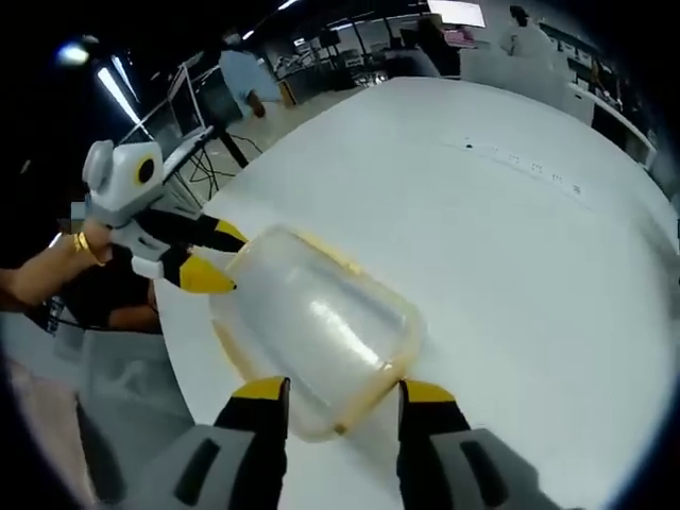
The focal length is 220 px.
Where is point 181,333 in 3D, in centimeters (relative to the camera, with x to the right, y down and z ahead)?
(-25.4, 9.7, 28.2)

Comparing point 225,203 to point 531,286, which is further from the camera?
point 225,203

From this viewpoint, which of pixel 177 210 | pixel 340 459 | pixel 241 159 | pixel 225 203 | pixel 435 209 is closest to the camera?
pixel 340 459

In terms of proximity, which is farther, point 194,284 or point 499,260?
point 499,260

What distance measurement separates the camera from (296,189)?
36.4cm

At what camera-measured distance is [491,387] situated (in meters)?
0.136

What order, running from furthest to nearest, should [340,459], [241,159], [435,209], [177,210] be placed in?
[241,159]
[435,209]
[177,210]
[340,459]

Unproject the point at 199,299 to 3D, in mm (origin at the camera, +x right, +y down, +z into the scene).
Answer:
(-225, 43, 305)

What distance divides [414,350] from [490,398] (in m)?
0.084

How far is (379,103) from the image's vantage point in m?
0.511

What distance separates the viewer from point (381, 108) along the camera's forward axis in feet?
1.569

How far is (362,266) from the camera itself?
9.43 inches

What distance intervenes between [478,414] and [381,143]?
1.408 feet

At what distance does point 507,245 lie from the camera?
192 millimetres

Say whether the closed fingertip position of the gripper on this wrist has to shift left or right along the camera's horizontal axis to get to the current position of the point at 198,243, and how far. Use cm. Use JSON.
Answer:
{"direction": "left", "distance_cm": 16.6}

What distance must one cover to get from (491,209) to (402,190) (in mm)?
123

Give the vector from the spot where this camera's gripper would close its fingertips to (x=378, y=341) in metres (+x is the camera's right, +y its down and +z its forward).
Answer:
(0.022, 0.005, 0.059)

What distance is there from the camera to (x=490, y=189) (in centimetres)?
23.6

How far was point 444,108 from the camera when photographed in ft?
1.311

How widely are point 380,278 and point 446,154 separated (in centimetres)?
25.0

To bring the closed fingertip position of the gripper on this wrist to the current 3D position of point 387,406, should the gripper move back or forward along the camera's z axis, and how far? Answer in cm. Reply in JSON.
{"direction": "forward", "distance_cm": 3.1}

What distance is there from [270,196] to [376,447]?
1.337ft

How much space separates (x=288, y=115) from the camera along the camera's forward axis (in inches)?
119.62

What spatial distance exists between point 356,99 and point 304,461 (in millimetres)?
889

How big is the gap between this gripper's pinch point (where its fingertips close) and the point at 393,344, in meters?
0.064

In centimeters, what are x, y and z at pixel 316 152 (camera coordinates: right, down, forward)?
(-5.1, -25.4, 42.4)

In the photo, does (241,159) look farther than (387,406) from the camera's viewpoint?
Yes
